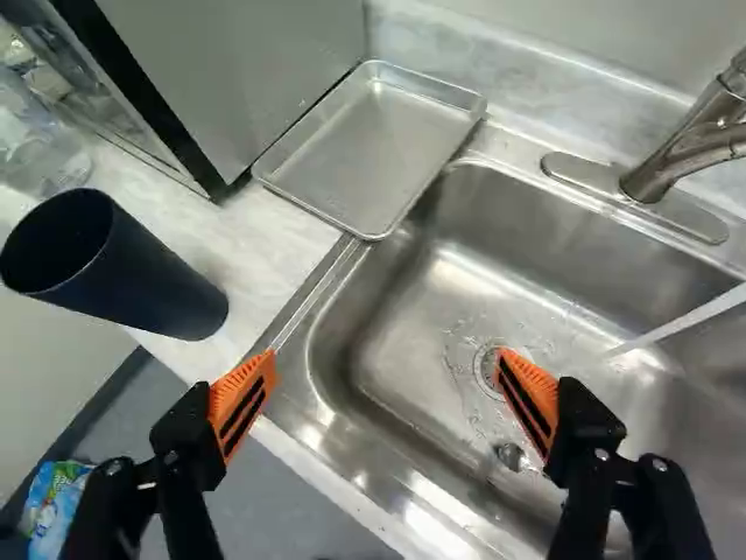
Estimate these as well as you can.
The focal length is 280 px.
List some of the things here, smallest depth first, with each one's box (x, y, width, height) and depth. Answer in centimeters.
1. black cup: [0, 189, 228, 152]; 23.3 cm
2. gray metal appliance: [0, 0, 364, 197]; 29.2 cm
3. metal baking tray: [253, 61, 233, 179]; 43.3 cm
4. stainless steel sink: [260, 158, 486, 401]; 52.0 cm

